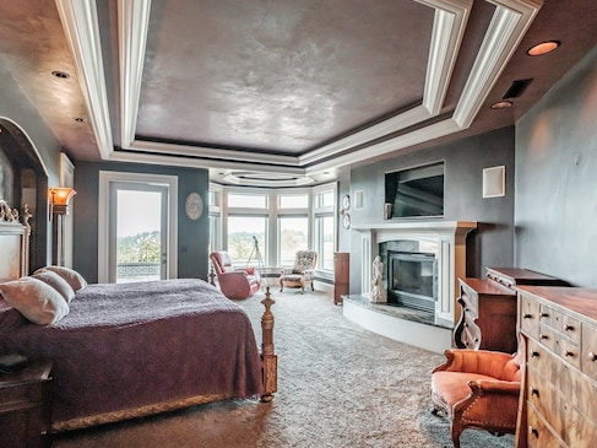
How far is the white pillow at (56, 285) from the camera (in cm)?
301.4
